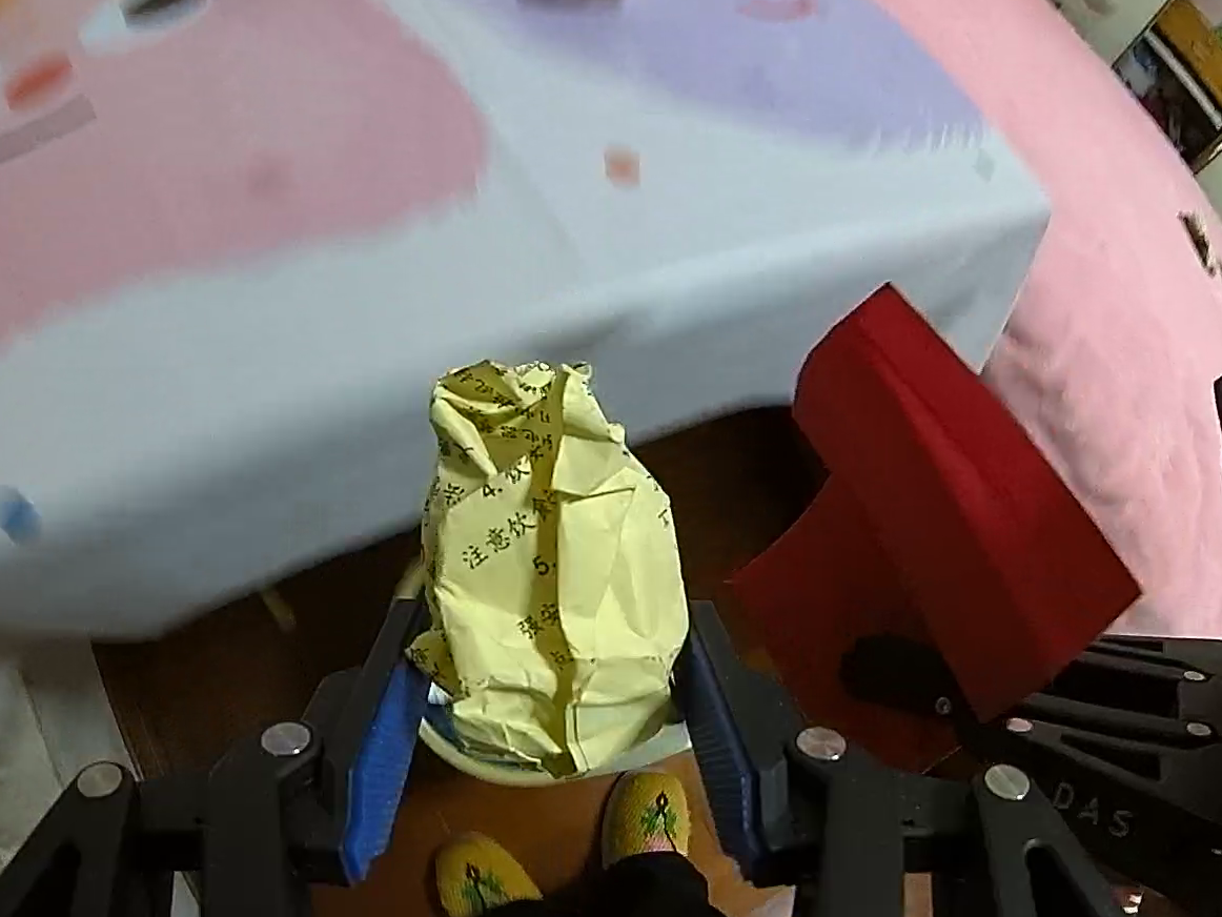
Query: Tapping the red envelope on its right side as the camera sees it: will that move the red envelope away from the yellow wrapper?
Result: No.
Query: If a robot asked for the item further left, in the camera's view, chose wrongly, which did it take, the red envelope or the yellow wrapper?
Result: The red envelope.
